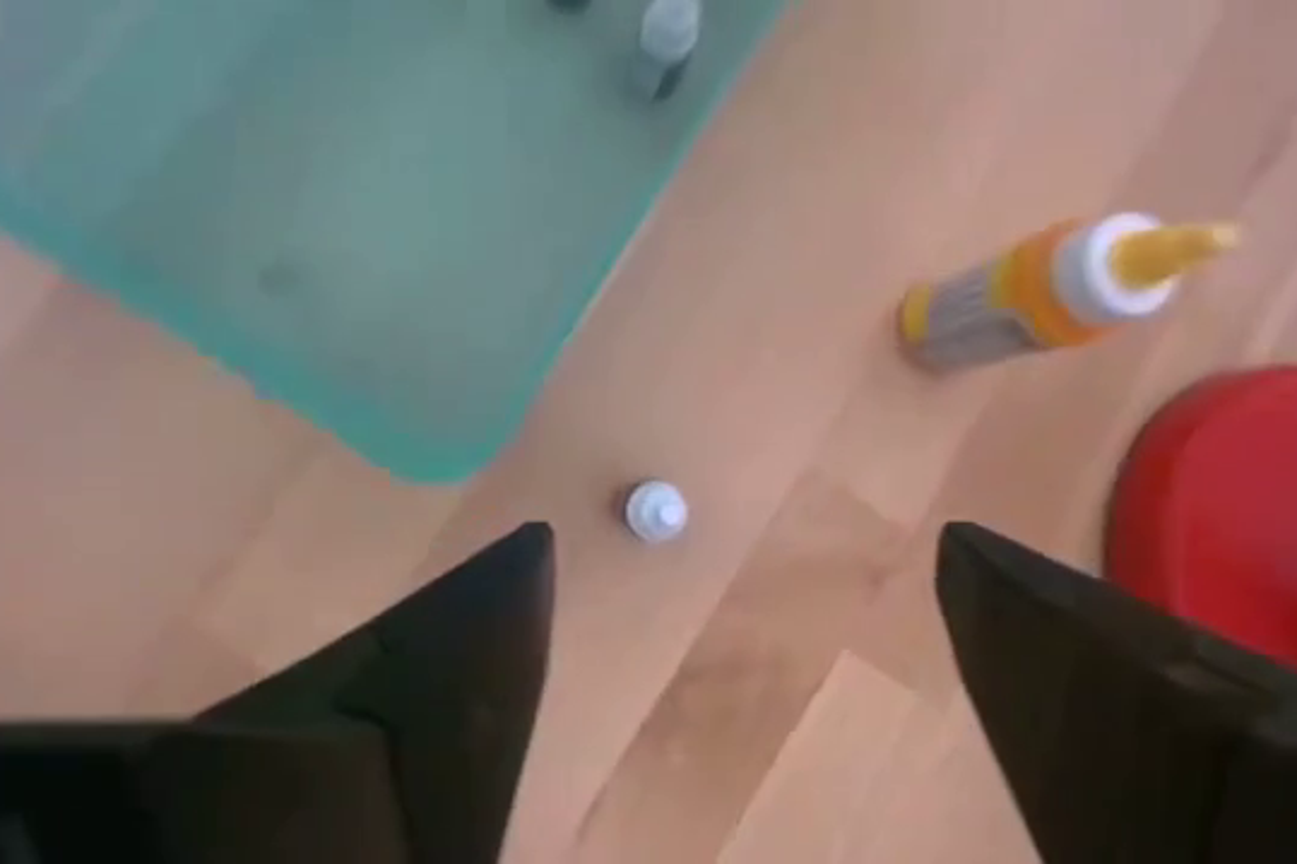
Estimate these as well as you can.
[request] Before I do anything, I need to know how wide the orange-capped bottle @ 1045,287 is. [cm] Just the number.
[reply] 3.3
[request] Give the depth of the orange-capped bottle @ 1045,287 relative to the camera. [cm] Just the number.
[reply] 21.3
